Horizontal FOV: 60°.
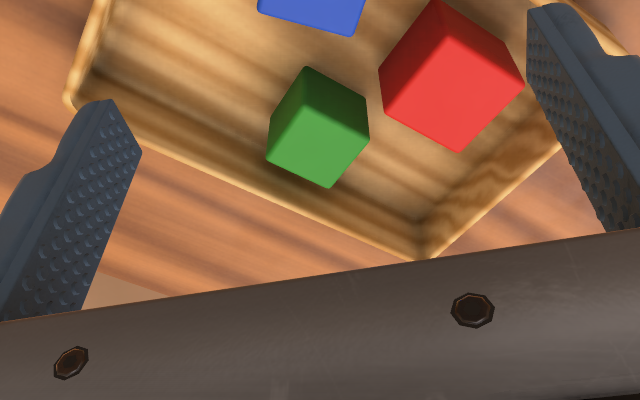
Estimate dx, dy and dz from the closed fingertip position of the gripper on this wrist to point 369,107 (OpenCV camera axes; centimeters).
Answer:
(2.3, -1.0, 9.5)

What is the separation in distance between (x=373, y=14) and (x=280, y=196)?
86 mm

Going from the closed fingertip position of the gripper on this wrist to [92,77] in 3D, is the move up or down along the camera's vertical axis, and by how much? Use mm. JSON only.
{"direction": "up", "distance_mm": 20}

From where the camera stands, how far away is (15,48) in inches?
9.16

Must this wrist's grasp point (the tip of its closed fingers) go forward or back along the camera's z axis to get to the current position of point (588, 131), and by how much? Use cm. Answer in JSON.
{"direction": "back", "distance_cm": 4.7}

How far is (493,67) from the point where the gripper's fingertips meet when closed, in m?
0.078

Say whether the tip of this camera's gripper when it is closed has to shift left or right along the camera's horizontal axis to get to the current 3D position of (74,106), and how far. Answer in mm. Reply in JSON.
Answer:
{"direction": "left", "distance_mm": 93}

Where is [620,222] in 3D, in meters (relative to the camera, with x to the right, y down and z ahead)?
(0.053, 0.004, 0.097)

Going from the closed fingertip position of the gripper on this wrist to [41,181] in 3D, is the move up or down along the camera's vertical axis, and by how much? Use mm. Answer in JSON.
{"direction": "down", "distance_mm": 26}

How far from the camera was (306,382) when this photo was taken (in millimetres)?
61

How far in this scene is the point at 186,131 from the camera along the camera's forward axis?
0.240 metres

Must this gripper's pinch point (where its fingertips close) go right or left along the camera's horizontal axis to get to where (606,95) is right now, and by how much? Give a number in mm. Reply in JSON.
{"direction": "right", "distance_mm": 55}

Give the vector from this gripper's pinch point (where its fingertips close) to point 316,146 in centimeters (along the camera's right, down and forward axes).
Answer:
(0.0, 0.9, 7.0)

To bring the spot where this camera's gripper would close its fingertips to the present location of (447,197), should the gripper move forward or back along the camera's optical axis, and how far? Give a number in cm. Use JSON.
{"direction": "forward", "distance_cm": 12.5}

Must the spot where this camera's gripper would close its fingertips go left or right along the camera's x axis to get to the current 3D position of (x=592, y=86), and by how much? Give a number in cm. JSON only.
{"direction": "right", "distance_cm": 5.4}

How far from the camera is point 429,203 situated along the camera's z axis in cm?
28.5

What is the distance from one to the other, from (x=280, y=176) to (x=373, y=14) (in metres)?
0.083

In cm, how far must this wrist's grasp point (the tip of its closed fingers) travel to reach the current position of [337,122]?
6.4

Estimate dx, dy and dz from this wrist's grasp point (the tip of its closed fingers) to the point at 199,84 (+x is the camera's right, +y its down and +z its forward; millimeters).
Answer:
(-51, -19, 88)

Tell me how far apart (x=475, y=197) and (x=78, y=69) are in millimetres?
175
